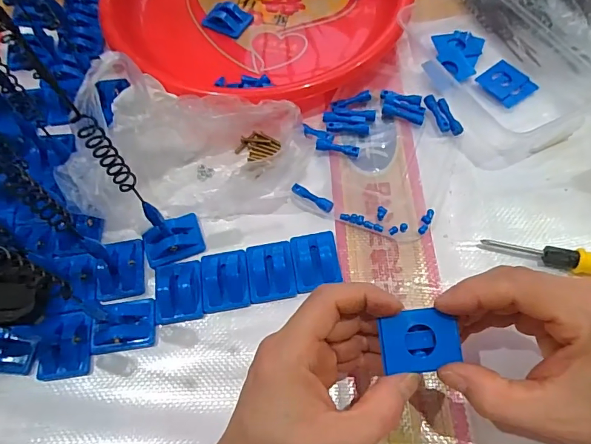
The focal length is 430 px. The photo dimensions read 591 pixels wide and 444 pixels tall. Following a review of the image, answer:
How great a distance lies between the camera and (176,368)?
29.9cm

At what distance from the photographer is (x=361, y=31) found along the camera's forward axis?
0.423 metres

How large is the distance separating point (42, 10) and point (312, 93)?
0.257 metres

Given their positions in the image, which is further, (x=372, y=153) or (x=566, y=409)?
(x=372, y=153)

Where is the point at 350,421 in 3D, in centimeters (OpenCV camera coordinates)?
(2.8, 10.0, 21.4)

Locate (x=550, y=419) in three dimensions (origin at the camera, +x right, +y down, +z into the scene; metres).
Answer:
(0.126, 0.097, 0.206)

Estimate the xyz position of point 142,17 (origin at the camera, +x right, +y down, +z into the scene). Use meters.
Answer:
(-0.153, -0.205, 0.437)

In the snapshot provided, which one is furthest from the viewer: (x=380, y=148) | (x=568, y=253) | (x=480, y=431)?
(x=380, y=148)

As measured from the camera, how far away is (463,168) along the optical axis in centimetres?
35.4

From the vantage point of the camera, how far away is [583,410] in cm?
20.1

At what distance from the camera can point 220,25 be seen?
1.431ft

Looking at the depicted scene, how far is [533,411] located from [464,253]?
0.134 meters

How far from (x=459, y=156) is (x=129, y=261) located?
0.913 ft

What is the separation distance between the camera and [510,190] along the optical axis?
34.1 centimetres

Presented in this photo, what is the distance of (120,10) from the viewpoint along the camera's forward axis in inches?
16.88

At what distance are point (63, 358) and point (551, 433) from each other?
0.296 m

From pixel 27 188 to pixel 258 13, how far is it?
0.273 meters

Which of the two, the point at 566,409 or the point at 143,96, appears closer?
the point at 566,409

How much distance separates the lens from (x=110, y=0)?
42.9 cm

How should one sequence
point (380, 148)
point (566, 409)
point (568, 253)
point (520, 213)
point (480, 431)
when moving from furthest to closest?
point (380, 148)
point (520, 213)
point (568, 253)
point (480, 431)
point (566, 409)

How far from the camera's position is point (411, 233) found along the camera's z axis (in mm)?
326

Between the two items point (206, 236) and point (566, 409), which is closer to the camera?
point (566, 409)

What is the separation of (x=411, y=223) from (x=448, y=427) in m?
0.143
